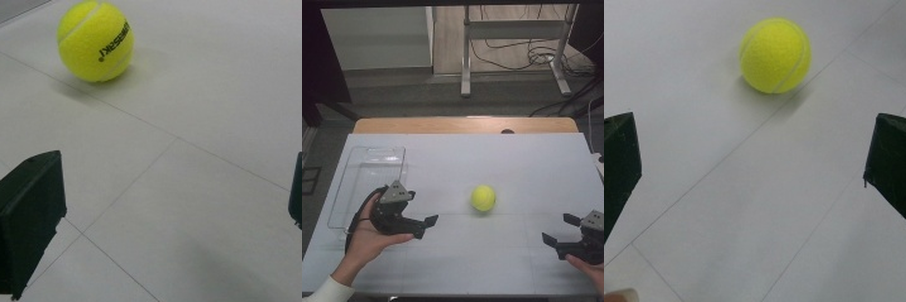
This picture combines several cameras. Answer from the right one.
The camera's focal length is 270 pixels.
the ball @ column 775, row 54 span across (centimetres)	6.3
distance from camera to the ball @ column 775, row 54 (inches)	8.9
